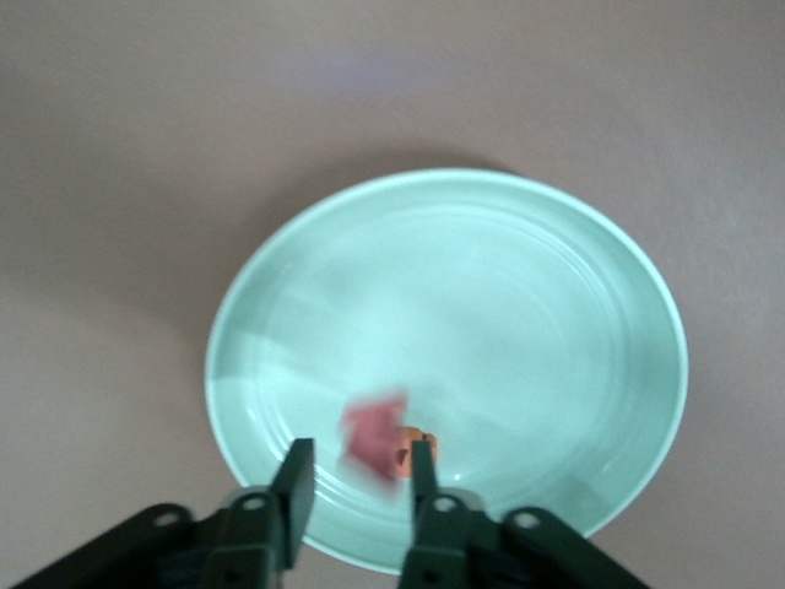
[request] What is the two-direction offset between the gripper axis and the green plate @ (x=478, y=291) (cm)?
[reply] 5 centimeters right; 6 centimeters up
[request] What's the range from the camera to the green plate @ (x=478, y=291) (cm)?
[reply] 20 centimeters
